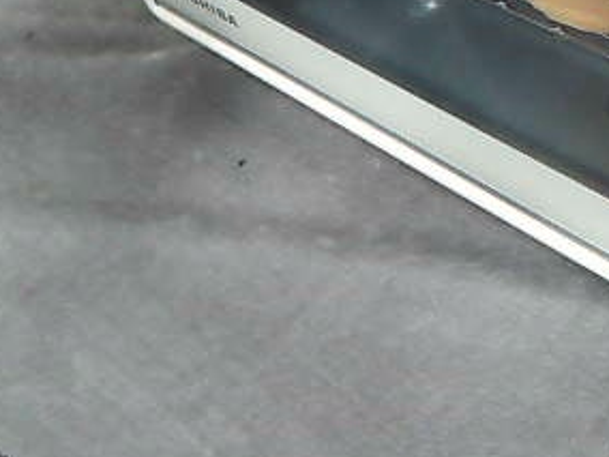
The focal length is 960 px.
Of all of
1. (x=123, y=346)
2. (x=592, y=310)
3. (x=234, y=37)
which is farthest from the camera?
(x=234, y=37)

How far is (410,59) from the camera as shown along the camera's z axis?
1.354ft

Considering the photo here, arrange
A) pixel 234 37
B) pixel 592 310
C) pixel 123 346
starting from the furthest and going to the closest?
1. pixel 234 37
2. pixel 123 346
3. pixel 592 310

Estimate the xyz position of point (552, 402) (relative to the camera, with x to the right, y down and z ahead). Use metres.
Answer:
(0.090, 0.063, 0.351)

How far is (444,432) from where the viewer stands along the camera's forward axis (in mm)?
352

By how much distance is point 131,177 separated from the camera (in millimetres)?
442

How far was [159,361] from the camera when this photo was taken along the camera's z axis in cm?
38.8

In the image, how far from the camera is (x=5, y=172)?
17.97 inches

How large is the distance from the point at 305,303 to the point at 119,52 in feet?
0.586

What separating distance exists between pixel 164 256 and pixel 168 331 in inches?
1.44

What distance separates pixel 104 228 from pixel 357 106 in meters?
0.124

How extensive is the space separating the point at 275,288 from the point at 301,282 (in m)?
0.011

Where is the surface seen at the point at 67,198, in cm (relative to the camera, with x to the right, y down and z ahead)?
(-10.8, -1.4, 44.1)

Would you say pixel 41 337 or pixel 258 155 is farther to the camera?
pixel 258 155

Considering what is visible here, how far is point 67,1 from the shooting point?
1.683 ft

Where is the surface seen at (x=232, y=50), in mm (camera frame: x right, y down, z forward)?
(-33, -82, 447)

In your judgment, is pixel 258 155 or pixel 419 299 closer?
pixel 419 299

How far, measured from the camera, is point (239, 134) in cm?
44.5

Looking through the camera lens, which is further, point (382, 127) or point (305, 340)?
point (382, 127)

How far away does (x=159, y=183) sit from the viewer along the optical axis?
1.436ft

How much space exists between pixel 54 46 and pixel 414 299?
0.238m

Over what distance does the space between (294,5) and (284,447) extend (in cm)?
19.3

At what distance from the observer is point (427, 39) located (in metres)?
0.417
